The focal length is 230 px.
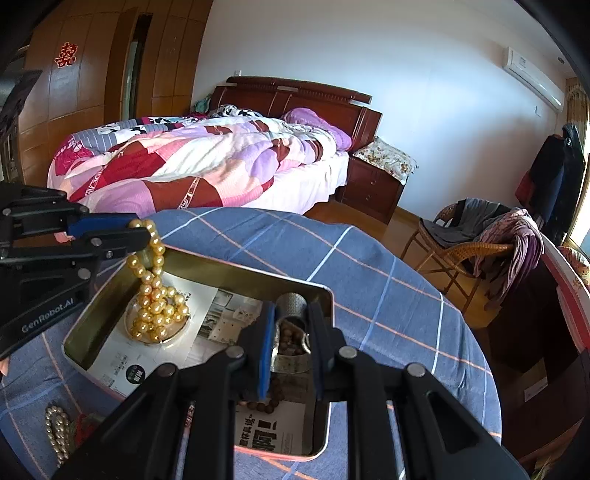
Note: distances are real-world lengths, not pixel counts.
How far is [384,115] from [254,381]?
233.3cm

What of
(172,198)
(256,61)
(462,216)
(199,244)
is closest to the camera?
(199,244)

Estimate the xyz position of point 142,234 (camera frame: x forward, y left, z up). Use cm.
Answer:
(12.9, 9.8, 1.2)

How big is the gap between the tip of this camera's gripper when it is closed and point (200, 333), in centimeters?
10.5

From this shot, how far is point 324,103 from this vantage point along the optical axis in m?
1.807

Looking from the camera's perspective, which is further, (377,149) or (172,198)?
(377,149)

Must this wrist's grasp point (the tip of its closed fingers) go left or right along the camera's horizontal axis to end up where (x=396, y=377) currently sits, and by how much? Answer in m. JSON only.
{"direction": "right", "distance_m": 0.037}

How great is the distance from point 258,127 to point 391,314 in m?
1.523

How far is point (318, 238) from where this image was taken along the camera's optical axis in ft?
1.069

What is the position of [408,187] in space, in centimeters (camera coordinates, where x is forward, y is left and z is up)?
(194.8, -119.7, 63.7)

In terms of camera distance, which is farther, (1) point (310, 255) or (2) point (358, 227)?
(2) point (358, 227)

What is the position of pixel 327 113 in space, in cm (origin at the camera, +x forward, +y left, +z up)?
(182.3, -37.1, 130.1)

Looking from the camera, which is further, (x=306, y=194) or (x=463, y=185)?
(x=463, y=185)

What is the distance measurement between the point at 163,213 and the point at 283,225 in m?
0.185

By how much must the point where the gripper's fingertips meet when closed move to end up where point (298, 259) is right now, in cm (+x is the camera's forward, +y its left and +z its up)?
(16.1, -1.2, 2.7)

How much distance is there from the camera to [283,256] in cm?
28.9

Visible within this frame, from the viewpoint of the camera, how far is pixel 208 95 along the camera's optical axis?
7.923 ft

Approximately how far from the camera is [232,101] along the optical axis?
2.202m

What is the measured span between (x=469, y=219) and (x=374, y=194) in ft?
3.114

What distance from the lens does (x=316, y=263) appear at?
292mm

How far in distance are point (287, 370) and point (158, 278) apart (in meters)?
0.124

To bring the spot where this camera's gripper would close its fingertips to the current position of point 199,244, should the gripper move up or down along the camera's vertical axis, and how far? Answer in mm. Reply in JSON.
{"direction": "up", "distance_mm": 46}

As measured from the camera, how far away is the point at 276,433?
0.125 metres

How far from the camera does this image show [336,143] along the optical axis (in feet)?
5.198

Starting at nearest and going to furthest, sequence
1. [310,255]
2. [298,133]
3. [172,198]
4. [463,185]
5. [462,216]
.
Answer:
[310,255] < [172,198] < [462,216] < [298,133] < [463,185]

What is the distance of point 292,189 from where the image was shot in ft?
3.497

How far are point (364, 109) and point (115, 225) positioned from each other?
2166 mm
